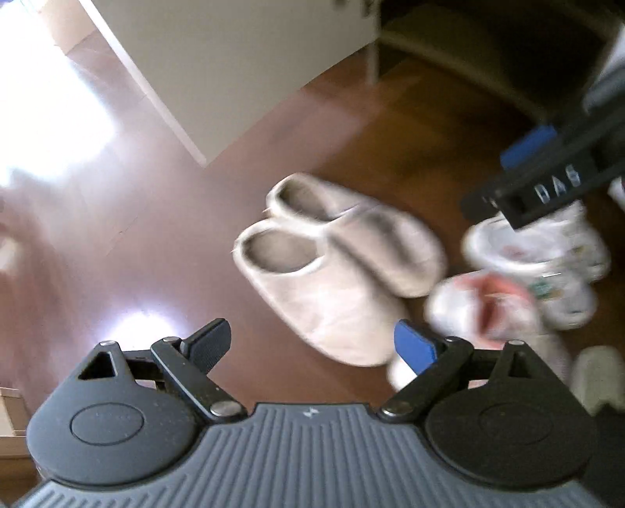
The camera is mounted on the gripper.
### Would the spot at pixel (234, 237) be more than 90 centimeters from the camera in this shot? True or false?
False.

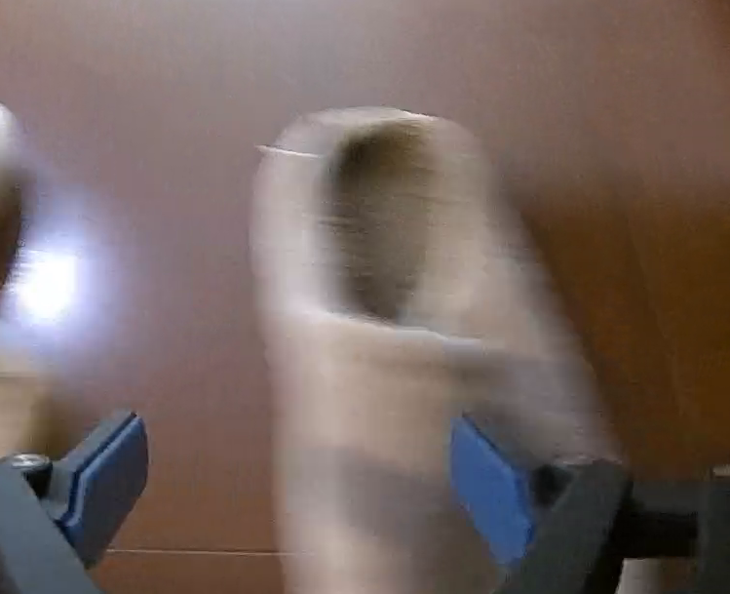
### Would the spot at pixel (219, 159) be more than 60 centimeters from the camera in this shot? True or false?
False.

